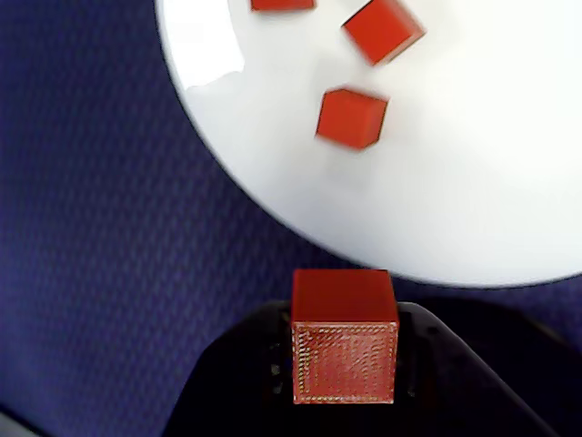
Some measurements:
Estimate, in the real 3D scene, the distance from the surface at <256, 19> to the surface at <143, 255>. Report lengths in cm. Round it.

around 13 cm

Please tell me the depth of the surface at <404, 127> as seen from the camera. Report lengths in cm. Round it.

around 21 cm

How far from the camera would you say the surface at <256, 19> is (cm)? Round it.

around 21 cm

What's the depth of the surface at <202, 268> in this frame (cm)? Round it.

around 23 cm

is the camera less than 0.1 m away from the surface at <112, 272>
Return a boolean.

false

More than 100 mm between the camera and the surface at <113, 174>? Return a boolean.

true

